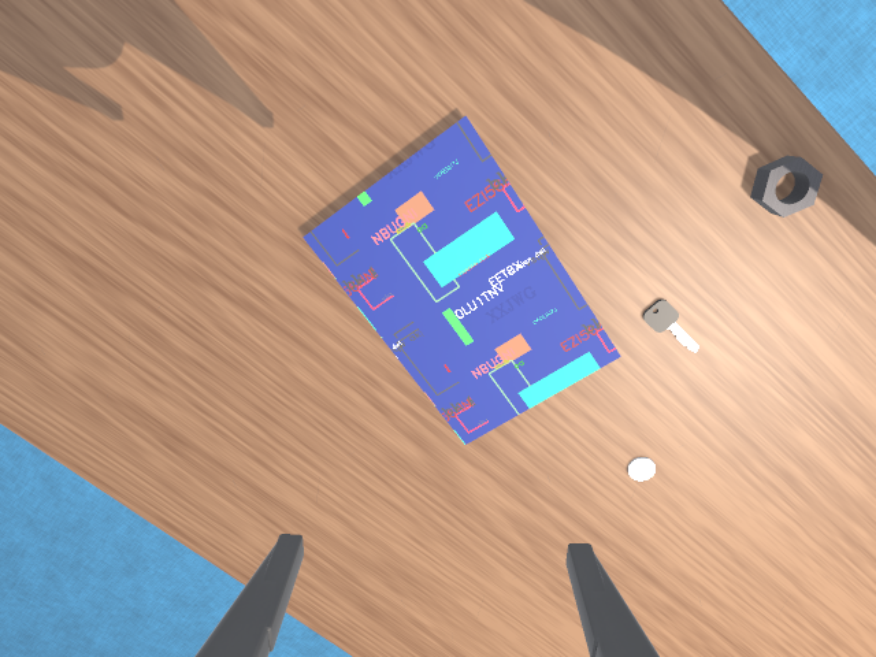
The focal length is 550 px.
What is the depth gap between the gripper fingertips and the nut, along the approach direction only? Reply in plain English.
Roughly 0.242 metres.
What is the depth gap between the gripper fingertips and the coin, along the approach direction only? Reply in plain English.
Roughly 0.251 metres.
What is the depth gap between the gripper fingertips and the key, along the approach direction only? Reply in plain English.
Roughly 0.251 metres.
